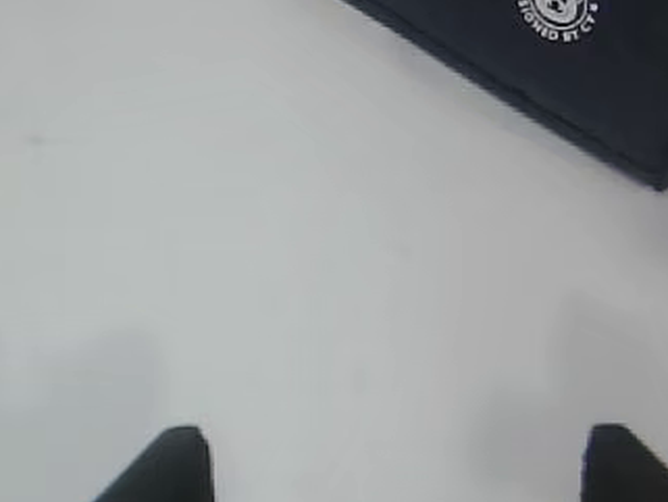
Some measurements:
what is distance of the point at (583, 63) to the camera
Roughly is fine. about 36 cm
Say the depth of the point at (502, 244). Roughly is fine. about 37 cm
How distant is the point at (502, 244) from the point at (55, 11)? Roughly is fine. about 21 cm
Depth-wise, which is further back, the point at (55, 11) or the point at (248, 292)? the point at (55, 11)
Is the point at (492, 321) farther from the camera than the point at (506, 94), or is it the other way around? the point at (506, 94)
How far is the point at (423, 94) from where the picture was taken? Roughly is fine. about 40 cm
How far apart are the point at (248, 292) and the point at (423, 94) in real space, point to point? Roughly is fine. about 11 cm
